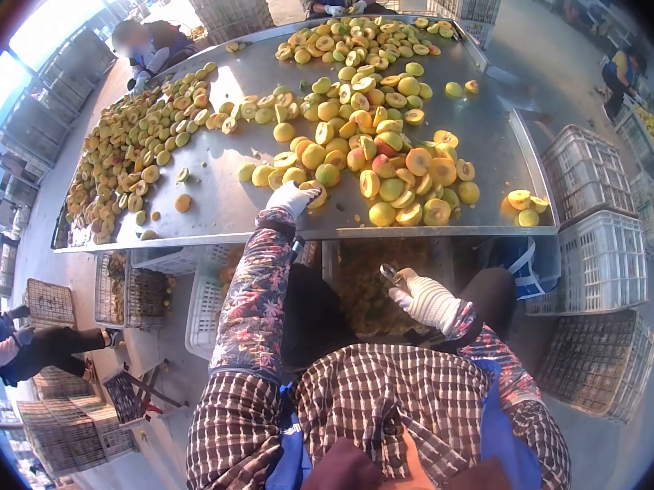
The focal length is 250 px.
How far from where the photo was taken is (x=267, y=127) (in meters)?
0.716

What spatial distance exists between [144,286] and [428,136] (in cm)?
127.0

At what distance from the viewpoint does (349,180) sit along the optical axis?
23.71 inches

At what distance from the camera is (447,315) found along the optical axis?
1.163 feet

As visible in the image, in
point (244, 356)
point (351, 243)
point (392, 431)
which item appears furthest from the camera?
point (351, 243)

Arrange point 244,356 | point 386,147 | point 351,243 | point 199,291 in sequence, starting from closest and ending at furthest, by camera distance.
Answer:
point 244,356 < point 386,147 < point 199,291 < point 351,243

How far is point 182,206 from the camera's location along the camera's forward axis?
0.664 metres

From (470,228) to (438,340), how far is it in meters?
0.249

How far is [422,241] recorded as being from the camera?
85.4 centimetres

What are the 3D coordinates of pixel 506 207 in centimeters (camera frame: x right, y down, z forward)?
(46.6, -10.1, 52.8)

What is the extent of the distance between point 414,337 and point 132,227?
94.9 cm

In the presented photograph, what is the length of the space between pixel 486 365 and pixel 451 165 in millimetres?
441

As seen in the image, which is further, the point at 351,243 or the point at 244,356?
the point at 351,243

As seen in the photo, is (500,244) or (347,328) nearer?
(347,328)

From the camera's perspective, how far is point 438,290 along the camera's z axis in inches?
15.26

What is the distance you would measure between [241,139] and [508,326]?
34.58 inches

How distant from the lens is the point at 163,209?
700mm

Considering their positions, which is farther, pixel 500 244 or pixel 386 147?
pixel 500 244

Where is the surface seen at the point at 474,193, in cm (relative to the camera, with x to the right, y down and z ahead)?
(35.7, -12.8, 52.6)

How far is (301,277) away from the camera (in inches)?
23.58

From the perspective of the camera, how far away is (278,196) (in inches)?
19.30

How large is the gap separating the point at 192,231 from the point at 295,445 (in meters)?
0.628

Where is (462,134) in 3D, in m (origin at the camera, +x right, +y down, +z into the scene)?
(0.388, -0.322, 0.595)
